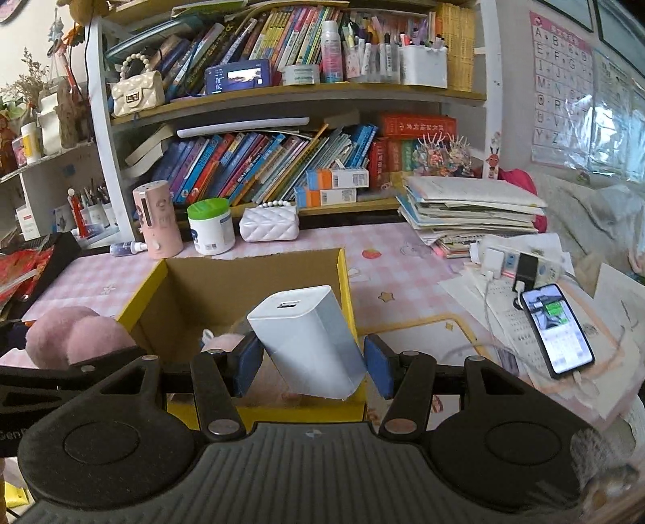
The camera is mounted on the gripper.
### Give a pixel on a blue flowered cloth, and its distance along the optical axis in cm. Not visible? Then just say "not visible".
not visible

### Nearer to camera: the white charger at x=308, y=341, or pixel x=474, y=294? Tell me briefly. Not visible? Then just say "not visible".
The white charger at x=308, y=341, it seems.

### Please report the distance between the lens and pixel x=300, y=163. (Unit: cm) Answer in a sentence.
It's 69.4 cm away.

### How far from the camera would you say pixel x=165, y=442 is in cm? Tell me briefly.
Roughly 4.7 cm.

